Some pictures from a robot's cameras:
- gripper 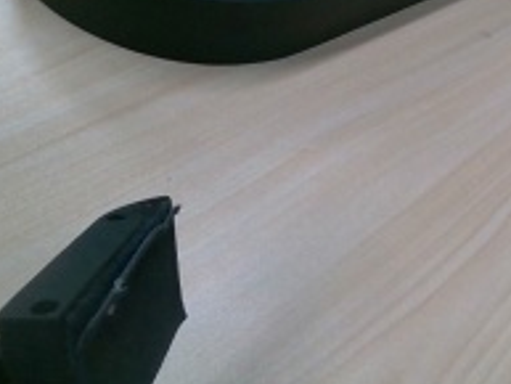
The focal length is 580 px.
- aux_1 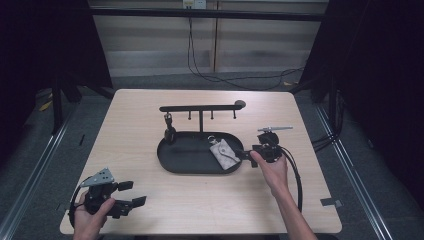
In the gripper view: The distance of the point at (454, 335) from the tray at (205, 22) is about 13.1 centimeters.
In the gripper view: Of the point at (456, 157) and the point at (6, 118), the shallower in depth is the point at (6, 118).
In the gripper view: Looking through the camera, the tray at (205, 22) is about 19.9 centimeters away.
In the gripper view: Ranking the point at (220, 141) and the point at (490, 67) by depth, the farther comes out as the point at (490, 67).
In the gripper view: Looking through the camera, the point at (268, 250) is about 17.8 centimeters away.
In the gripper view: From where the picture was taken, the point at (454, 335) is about 17.2 centimeters away.
